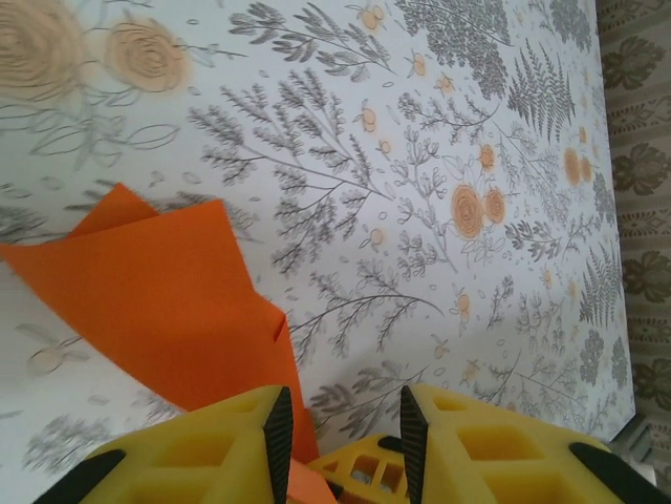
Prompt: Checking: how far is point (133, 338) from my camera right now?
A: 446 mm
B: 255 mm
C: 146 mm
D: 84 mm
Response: C

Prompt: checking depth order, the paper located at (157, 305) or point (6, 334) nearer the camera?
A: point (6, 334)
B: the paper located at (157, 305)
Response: A

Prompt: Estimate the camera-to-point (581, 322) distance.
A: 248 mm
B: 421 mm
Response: B

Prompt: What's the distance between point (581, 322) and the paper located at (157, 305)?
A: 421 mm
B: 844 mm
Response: A

